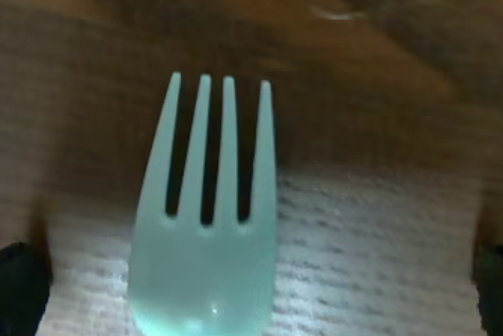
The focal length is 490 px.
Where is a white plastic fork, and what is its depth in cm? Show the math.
Location: (202, 265)
Opposite edges: (135, 218), (275, 228)
Apparent span = √((275 - 135)² + (228 - 218)²) = 140 px
Real span ≈ 2.4 cm
Depth = focal length · real span / apparent span = 490 · 2.4 / 140 = 8.4 cm
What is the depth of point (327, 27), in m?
0.084
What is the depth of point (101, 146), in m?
0.090
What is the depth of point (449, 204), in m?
0.094
